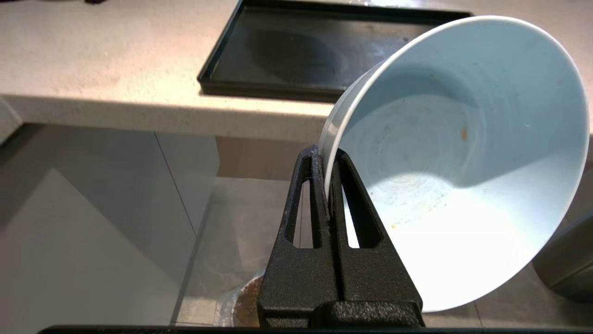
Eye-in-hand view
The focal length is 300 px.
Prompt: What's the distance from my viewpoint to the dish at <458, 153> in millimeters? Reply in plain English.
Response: In this image, the depth of the dish at <458, 153> is roughly 199 mm.

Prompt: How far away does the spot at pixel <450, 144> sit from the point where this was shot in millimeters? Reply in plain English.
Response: The depth at the spot at pixel <450, 144> is 197 mm.

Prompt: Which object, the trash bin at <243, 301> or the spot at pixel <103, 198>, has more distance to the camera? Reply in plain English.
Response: Of the trash bin at <243, 301> and the spot at pixel <103, 198>, the one with the larger depth is the trash bin at <243, 301>.

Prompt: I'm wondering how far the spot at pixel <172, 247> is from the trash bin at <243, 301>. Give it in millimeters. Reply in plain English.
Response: In the real scene, the trash bin at <243, 301> and the spot at pixel <172, 247> are separated by 254 mm, point to point.

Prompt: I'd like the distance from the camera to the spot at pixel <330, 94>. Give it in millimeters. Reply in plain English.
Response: The spot at pixel <330, 94> has a depth from the camera of 311 mm.

